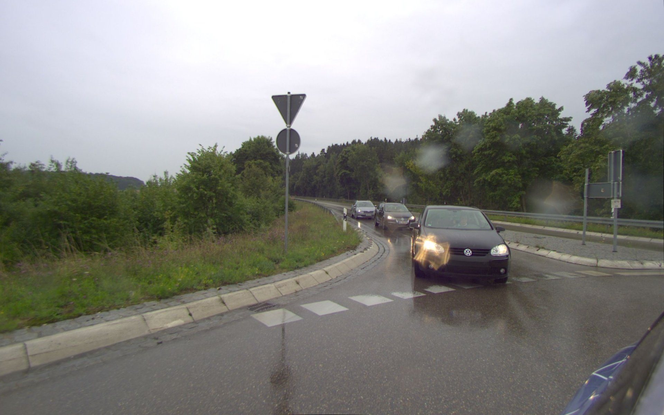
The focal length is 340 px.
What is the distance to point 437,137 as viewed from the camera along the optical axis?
4269 cm

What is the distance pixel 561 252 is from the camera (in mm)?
9826

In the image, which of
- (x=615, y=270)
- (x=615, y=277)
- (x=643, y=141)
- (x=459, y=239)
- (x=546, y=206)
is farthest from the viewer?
(x=546, y=206)

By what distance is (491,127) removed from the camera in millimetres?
35376

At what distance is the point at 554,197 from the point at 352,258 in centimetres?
3422

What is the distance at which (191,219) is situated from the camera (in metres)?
18.6

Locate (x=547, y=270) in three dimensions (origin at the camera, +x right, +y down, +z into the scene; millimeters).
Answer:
(4964, 1461, 7756)

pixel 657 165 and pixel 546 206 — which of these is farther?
pixel 546 206

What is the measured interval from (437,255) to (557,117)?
117 ft

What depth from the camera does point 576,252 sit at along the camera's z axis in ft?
30.9

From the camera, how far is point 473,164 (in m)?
45.7

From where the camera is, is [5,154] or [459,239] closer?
[459,239]

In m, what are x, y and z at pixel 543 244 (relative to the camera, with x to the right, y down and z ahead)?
(6.80, 1.24, 10.83)

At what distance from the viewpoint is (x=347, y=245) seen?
9.98 m

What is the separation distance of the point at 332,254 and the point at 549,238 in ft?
30.6

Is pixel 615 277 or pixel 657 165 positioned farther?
pixel 657 165

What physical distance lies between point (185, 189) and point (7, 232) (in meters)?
7.02

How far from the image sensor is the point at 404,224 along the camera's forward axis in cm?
1845

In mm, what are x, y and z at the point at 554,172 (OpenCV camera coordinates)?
(22545, -3025, 34088)

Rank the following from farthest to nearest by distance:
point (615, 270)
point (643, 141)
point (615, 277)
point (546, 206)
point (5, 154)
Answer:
point (546, 206) > point (643, 141) > point (5, 154) > point (615, 270) > point (615, 277)

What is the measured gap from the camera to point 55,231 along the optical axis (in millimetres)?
10355

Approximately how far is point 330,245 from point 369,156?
2543 inches

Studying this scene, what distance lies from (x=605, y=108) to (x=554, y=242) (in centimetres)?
2076
